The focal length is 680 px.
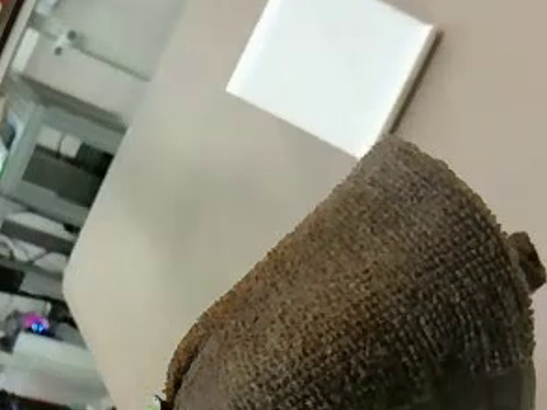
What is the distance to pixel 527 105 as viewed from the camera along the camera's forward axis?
0.39 metres

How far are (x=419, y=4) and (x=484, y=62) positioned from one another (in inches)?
3.64

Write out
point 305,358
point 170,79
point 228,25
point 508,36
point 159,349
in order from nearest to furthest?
point 305,358 < point 508,36 < point 159,349 < point 228,25 < point 170,79

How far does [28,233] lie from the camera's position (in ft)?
7.52

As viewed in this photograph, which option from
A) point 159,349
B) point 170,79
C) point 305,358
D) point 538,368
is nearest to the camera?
point 305,358

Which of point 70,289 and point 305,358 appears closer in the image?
point 305,358

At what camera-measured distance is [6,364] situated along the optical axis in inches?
84.91

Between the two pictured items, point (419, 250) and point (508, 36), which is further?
point (508, 36)

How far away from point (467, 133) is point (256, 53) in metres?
0.16

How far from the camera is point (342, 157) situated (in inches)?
20.00

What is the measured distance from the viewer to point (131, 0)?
12.364 ft

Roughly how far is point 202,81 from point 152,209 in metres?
0.15

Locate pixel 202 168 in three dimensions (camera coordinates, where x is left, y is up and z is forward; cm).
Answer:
(7.0, 3.6, 67.7)

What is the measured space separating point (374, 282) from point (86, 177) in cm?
251.0

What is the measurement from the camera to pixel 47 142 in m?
2.47

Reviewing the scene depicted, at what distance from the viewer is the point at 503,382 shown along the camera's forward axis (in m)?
0.12

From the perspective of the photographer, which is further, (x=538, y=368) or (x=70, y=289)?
(x=70, y=289)

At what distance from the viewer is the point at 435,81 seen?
17.98 inches

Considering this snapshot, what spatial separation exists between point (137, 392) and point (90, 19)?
4.03 m

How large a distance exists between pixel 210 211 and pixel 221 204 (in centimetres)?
1.7

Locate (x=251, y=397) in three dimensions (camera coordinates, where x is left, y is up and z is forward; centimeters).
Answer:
(0.3, -3.3, 11.4)

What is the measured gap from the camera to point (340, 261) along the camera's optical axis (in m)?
0.12

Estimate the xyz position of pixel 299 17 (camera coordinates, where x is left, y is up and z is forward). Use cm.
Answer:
(-2.1, 13.2, 47.3)
